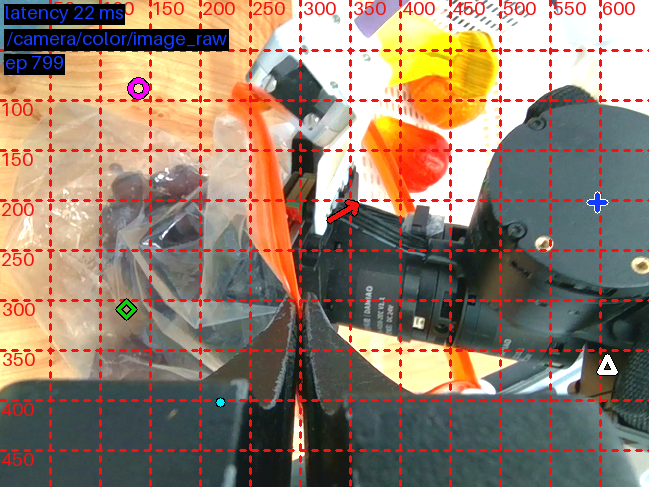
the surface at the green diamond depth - 253 millimetres
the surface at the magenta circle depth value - 291 millimetres
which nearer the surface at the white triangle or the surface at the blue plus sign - the surface at the blue plus sign
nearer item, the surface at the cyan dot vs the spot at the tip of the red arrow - the surface at the cyan dot
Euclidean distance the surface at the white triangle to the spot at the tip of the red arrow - 116 millimetres
